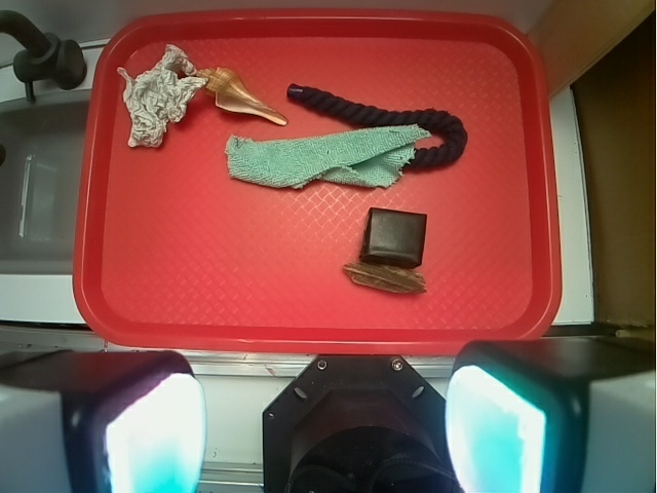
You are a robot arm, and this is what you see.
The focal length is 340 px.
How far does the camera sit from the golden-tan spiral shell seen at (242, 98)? 12.1 in
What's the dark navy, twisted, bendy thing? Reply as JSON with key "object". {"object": "rope"}
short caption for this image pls Assorted small items on a tray
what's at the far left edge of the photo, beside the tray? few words a grey sink with a dark faucet
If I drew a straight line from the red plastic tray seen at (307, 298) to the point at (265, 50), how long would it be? 9.6 in
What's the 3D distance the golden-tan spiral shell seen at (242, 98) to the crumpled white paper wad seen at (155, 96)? 3.2 in
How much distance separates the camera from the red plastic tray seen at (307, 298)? 11.9 in
